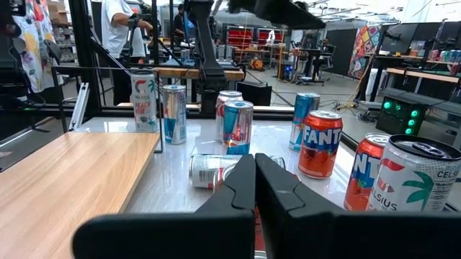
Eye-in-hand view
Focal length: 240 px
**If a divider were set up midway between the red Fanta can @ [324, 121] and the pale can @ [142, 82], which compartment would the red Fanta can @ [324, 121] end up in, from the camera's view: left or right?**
right

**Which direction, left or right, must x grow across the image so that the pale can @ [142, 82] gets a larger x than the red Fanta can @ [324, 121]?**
left

